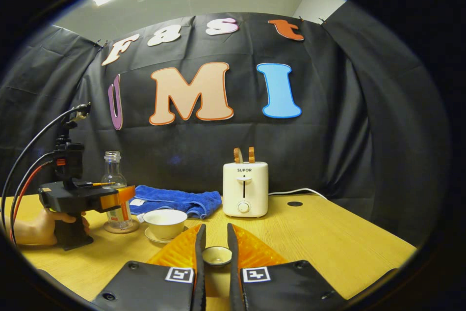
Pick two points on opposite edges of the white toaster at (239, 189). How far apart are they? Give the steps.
True size: about 12.7 cm
Endpoints: (222, 189), (268, 189)
Size in pixels = 268 - 222 = 46 px
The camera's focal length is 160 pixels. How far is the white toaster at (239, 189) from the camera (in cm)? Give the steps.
Depth = focal length * true size / size in pixels = 160 * 12.7 / 46 = 44.2 cm
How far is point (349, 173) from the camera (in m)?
0.519
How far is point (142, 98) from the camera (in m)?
0.679
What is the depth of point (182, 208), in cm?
42.7
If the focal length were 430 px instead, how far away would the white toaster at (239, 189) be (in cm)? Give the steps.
Depth = focal length * true size / size in pixels = 430 * 12.7 / 46 = 118.7 cm
